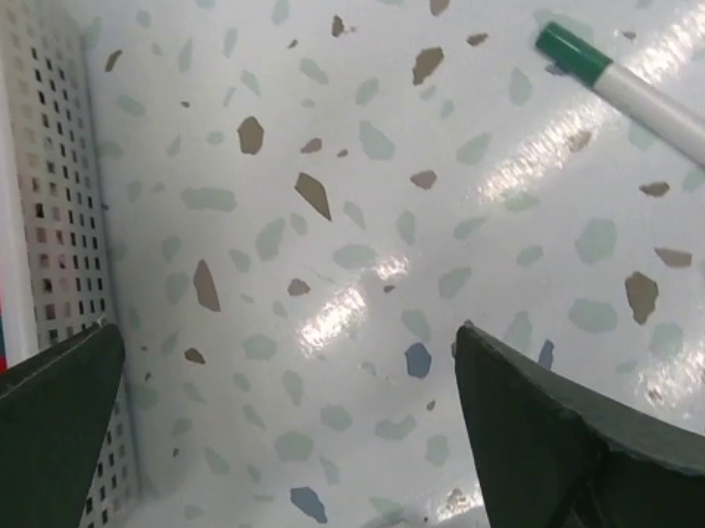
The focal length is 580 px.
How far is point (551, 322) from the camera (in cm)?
24.2
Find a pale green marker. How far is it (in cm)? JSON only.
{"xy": [571, 53], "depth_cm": 23.3}
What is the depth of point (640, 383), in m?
0.231
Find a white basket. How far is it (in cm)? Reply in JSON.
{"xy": [25, 59], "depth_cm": 24.4}
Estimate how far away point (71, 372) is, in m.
0.115
